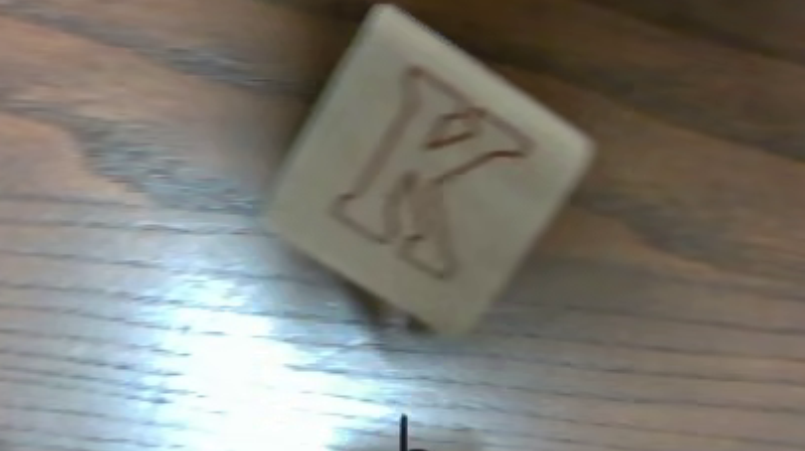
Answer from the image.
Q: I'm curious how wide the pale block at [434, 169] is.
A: 30 mm
